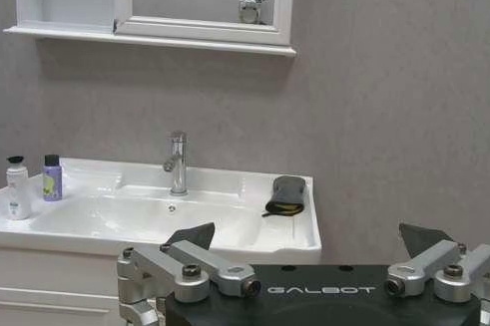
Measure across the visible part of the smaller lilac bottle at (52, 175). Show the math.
Physical size ≈ 11.9 cm
Edges: (52, 155), (52, 200)
Size in the image = 200 - 155 = 45 px
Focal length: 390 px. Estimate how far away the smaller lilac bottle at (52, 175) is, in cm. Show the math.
Depth = focal length * physical size / size in the image = 390 * 11.9 / 45 = 103.1 cm
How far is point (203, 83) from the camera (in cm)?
113.0
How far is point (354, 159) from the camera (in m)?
1.153
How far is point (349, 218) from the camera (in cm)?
118.4
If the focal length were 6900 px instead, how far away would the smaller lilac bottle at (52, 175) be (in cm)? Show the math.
Depth = focal length * physical size / size in the image = 6900 * 11.9 / 45 = 1824.7 cm
